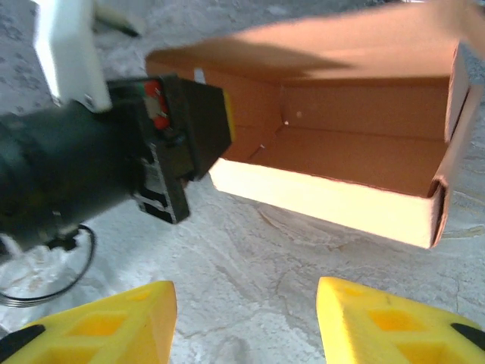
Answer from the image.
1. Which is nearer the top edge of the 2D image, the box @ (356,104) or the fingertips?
the box @ (356,104)
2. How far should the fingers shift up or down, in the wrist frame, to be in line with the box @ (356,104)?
up 2.7 centimetres
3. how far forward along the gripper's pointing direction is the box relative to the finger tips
17.3 centimetres
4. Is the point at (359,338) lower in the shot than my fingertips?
yes
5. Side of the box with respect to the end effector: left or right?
right
